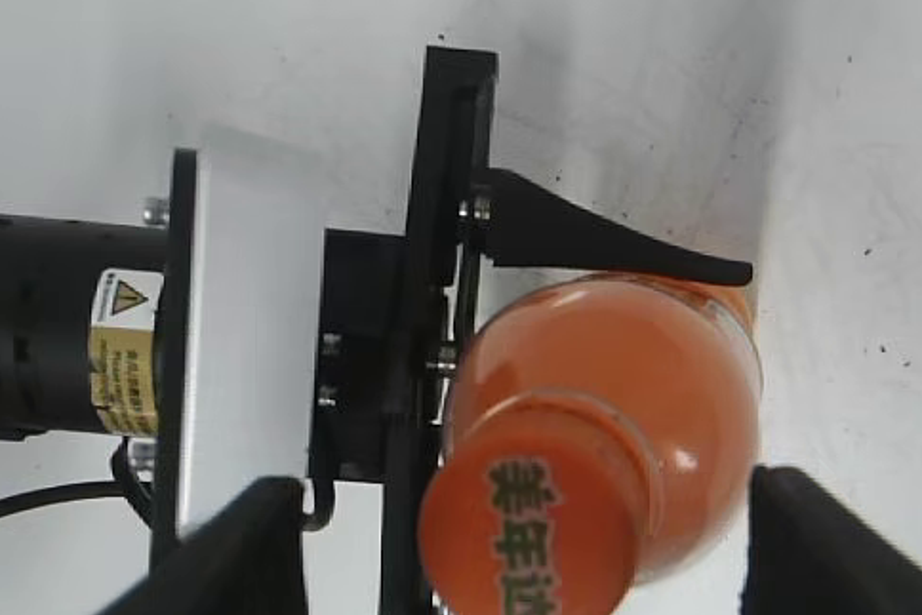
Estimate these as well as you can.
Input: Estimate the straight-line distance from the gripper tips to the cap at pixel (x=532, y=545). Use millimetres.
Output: 4 millimetres
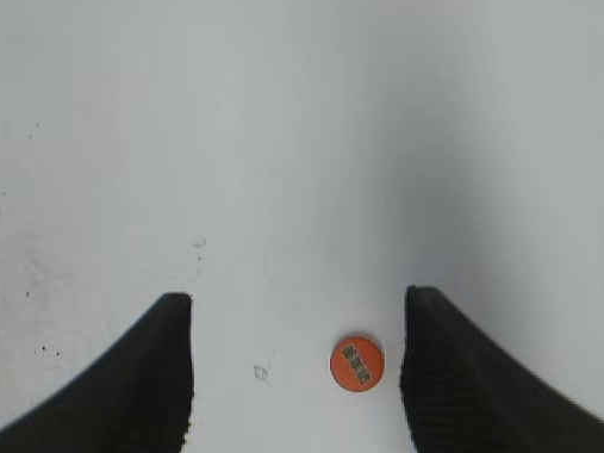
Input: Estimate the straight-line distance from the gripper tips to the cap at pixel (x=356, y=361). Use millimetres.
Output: 202 millimetres
